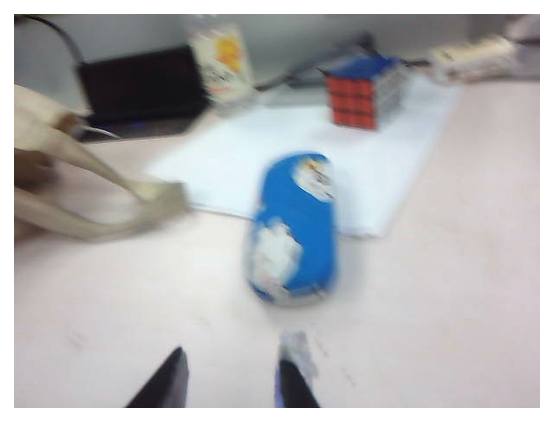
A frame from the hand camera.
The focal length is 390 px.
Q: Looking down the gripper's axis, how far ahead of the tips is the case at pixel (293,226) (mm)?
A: Looks like 160 mm.
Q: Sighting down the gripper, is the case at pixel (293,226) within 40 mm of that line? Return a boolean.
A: False
